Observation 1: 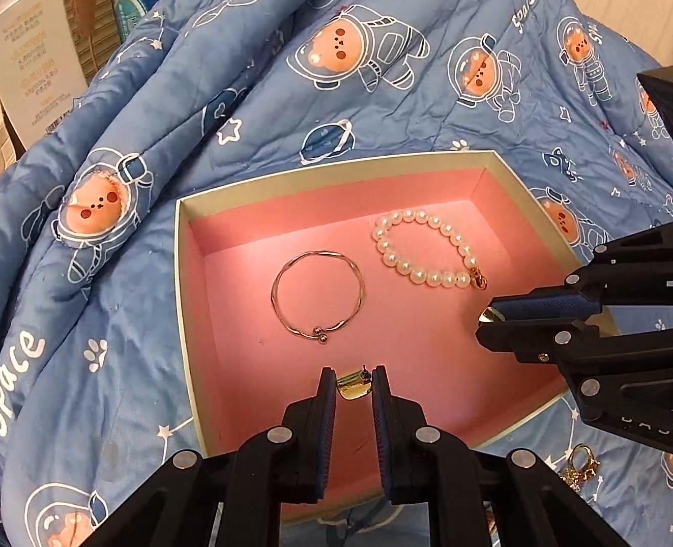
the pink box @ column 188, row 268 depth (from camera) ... 14 centimeters
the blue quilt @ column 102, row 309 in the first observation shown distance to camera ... 15 centimeters
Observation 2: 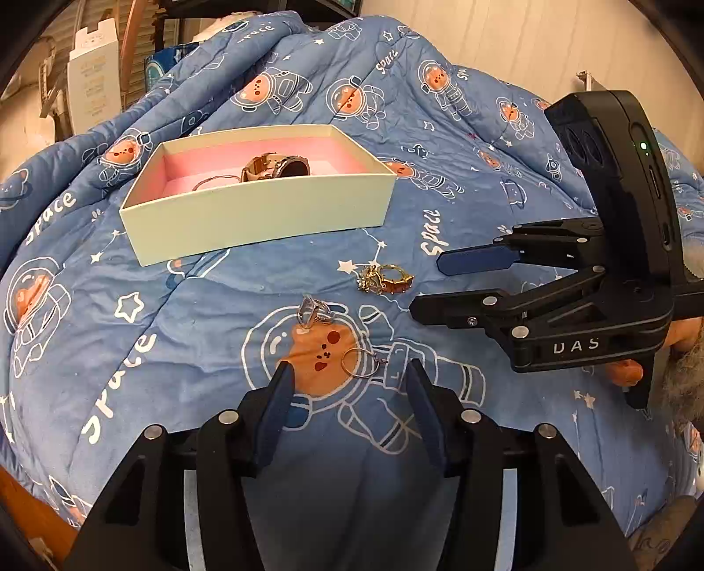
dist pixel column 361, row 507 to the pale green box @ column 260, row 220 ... 18 centimeters
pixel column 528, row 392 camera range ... 13 centimeters
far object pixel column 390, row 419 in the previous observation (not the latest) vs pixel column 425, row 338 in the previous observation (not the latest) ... pixel column 425, row 338 in the previous observation (not the latest)
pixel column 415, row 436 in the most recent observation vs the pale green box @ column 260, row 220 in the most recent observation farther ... the pale green box @ column 260, row 220 in the most recent observation
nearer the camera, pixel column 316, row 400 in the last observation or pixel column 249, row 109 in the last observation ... pixel column 316, row 400 in the last observation
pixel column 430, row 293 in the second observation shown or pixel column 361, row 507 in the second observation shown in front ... pixel column 361, row 507 in the second observation shown
